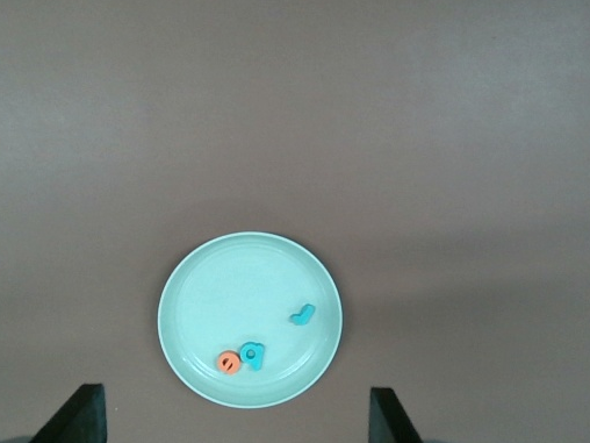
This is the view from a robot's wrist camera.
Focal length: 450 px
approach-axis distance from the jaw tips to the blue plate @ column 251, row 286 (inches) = 13.2
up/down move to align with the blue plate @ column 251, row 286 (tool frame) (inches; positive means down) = 1.5
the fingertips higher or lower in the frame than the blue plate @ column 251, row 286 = lower
